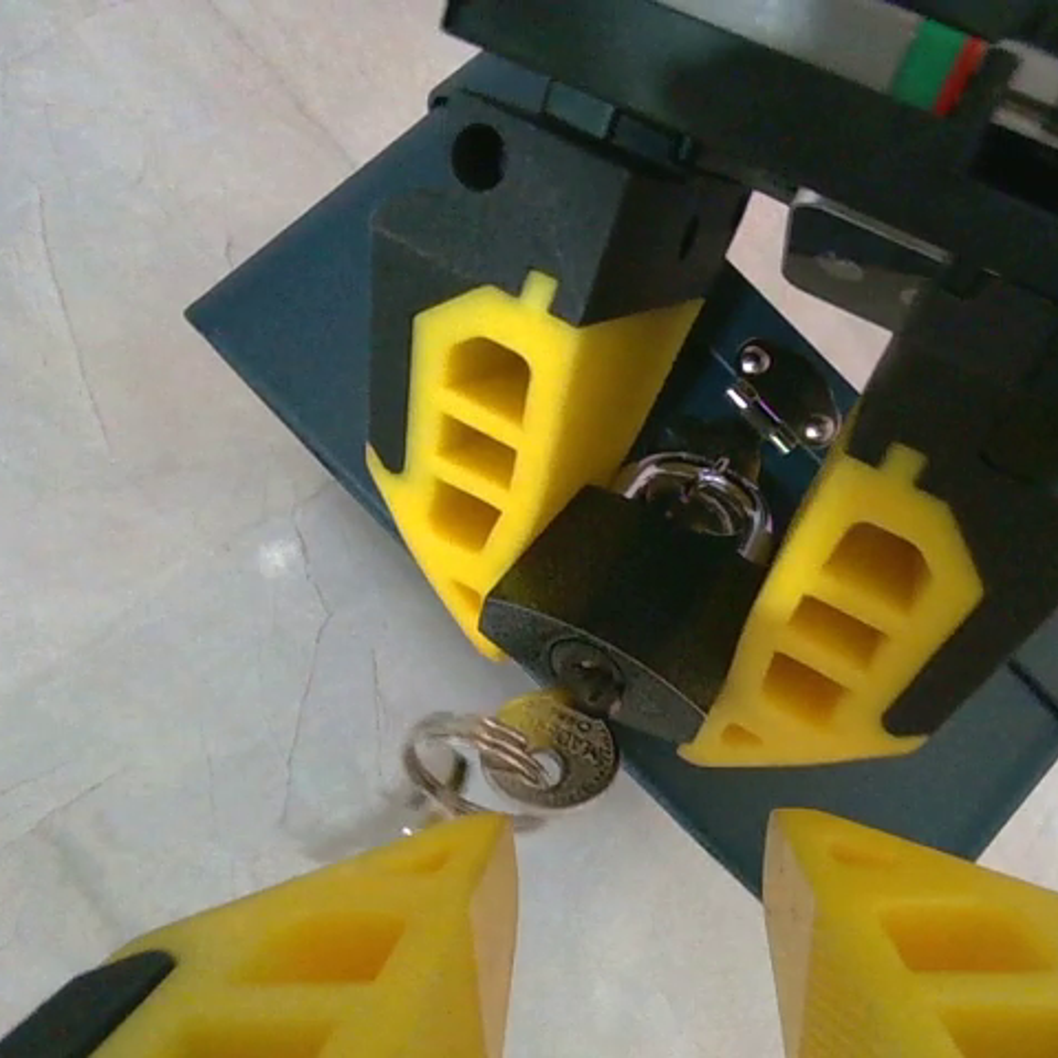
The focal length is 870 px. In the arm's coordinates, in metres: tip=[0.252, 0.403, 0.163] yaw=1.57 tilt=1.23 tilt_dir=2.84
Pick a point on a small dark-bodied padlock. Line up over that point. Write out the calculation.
Small dark-bodied padlock: at (633, 602)
Going straight down, the gripper lands at: (192, 1032)
Error right in the picture ≈ -0.002 m
Error up in the picture ≈ 0.031 m
Picture right, in the arm's axes = (cos(yaw), sin(yaw)) = (cos(1.57), sin(1.57)) = (0.001, 1.000)
Picture up, in the arm's axes = (-sin(yaw), cos(yaw)) = (-1.000, 0.001)
Move = error right × picture right + error up × picture up = -0.002 × (0.001, 1.000) + 0.031 × (-1.000, 0.001) = (-0.031, -0.002) m
Goal = tip + move = (0.252, 0.403) + (-0.031, -0.002) = (0.221, 0.401) m
Distance to move = √((-0.031)² + (-0.002)²) = 0.031 m
Lined up before moving (within 0.02 m)? 0.031 ≥ 0.02, so no
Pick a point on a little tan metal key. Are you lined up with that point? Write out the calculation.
Little tan metal key: at (560, 752)
Going straight down, the gripper lands at: (192, 1032)
Error right in the picture ≈ -0.003 m
Error up in the picture ≈ 0.015 m
Picture right, in the arm's axes = (cos(yaw), sin(yaw)) = (cos(1.57), sin(1.57)) = (0.001, 1.000)
Picture up, in the arm's axes = (-sin(yaw), cos(yaw)) = (-1.000, 0.001)
Move = error right × picture right + error up × picture up = -0.003 × (0.001, 1.000) + 0.015 × (-1.000, 0.001) = (-0.015, -0.003) m
Goal = tip + move = (0.252, 0.403) + (-0.015, -0.003) = (0.237, 0.400) m
Distance to move = √((-0.015)² + (-0.003)²) = 0.015 m
Lined up (within 0.02 m)? 0.015 < 0.02, so yes
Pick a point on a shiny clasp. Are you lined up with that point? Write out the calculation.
Shiny clasp: at (781, 402)
Going straight down, the gripper lands at: (192, 1032)
Error right in the picture ≈ 0.020 m
Error up in the picture ≈ 0.074 m
Picture right, in the arm's axes = (cos(yaw), sin(yaw)) = (cos(1.57), sin(1.57)) = (0.001, 1.000)
Picture up, in the arm's axes = (-sin(yaw), cos(yaw)) = (-1.000, 0.001)
Move = error right × picture right + error up × picture up = 0.020 × (0.001, 1.000) + 0.074 × (-1.000, 0.001) = (-0.074, 0.020) m
Goal = tip + move = (0.252, 0.403) + (-0.074, 0.020) = (0.178, 0.423) m
Distance to move = √((-0.074)² + 0.020²) = 0.077 m
Lined up (within 0.02 m)? 0.077 ≥ 0.02, so no
